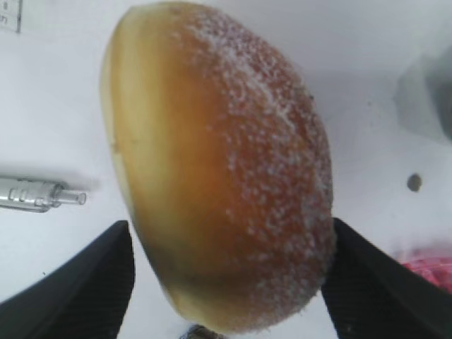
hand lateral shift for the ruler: 8 centimeters to the left
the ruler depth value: 14 centimeters
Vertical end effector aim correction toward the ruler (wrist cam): Up
